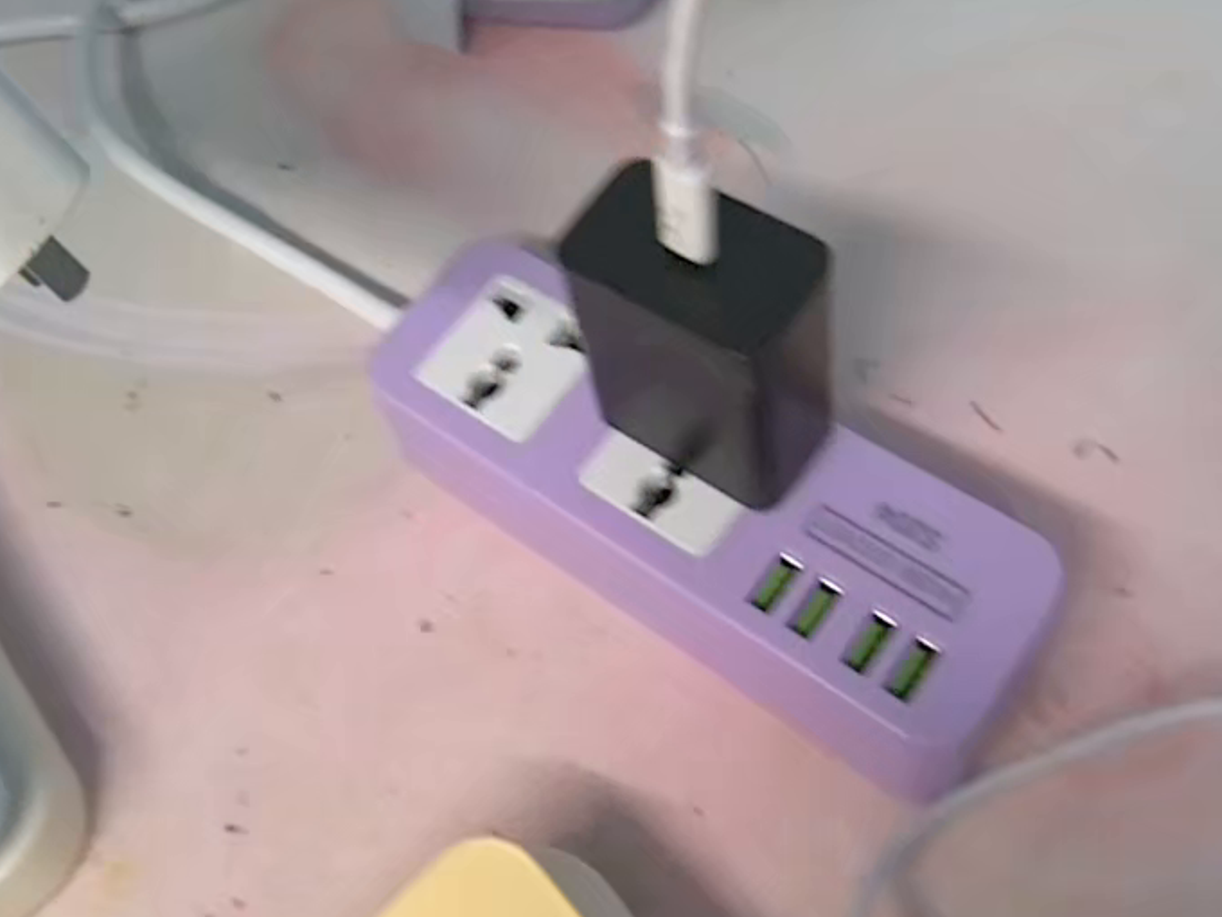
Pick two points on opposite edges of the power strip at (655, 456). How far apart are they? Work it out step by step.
True size ≈ 15.7 cm
Opposite edges: (420, 300), (1011, 694)
Apparent size = √((1011 - 420)² + (694 - 300)²) = 710 px
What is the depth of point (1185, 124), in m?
0.315
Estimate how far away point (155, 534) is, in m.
0.317
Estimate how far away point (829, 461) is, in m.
0.255
